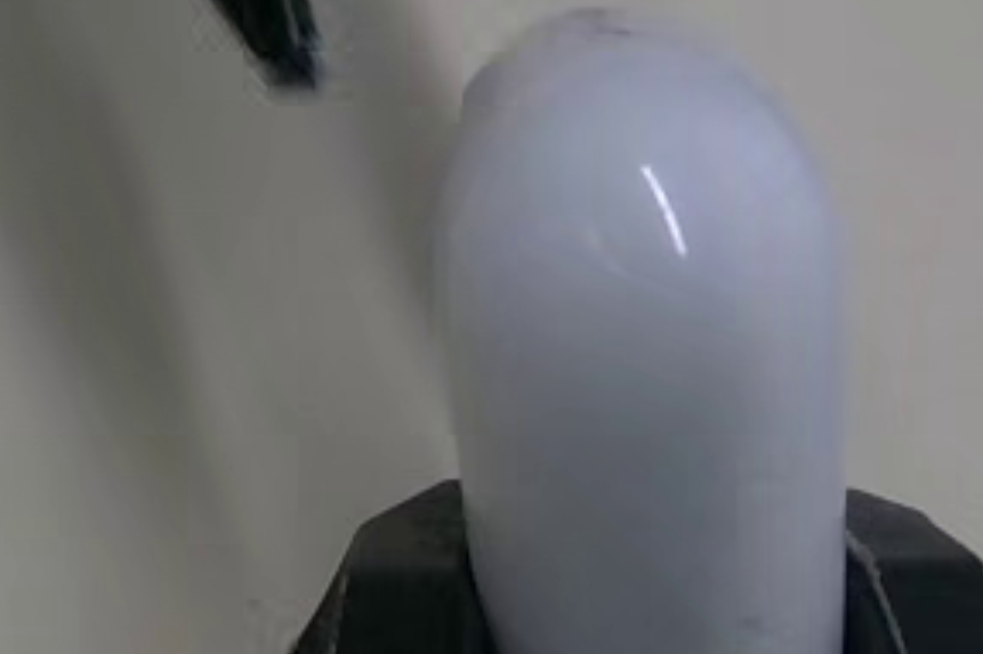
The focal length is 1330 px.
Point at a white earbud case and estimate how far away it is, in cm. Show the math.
Location: (649, 316)
Edges: (460, 469), (844, 469)
Apparent size = 844 - 460 = 384 px
True size: about 2.0 cm
Depth = focal length * true size / apparent size = 1330 * 2.0 / 384 = 6.9 cm
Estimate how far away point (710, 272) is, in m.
0.064
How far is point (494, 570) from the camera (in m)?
0.072
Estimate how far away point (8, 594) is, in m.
0.150
